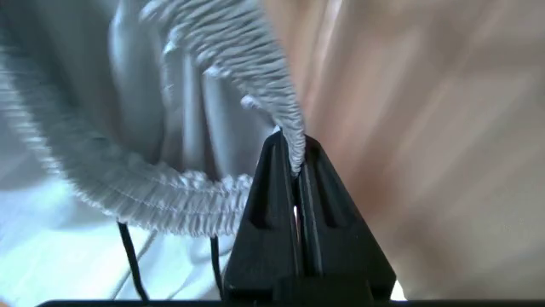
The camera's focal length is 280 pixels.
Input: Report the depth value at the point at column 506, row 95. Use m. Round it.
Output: Around 0.44 meters.
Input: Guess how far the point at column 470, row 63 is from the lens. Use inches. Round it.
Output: The depth is 17 inches.
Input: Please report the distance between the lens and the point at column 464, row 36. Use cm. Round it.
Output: Roughly 42 centimeters from the viewpoint.
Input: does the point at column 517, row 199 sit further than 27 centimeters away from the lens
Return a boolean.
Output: true
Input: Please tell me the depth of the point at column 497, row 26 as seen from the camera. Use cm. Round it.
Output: Its depth is about 39 centimeters.
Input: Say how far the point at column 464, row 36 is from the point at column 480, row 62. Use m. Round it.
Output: Looks like 0.05 meters.
